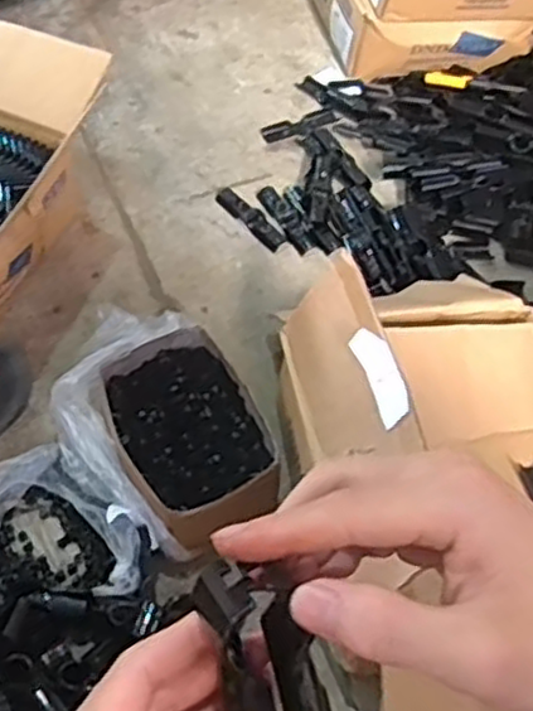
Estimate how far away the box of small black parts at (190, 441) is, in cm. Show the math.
Endpoints: (134, 348), (244, 520)
Actual size ≈ 22.1 cm
Size in pixels = sqrt((244 - 134)^2 + (520 - 348)^2) = 204 px
Focal length ≈ 820 px
Depth = focal length * actual size / size in pixels = 820 * 22.1 / 204 = 88.8 cm
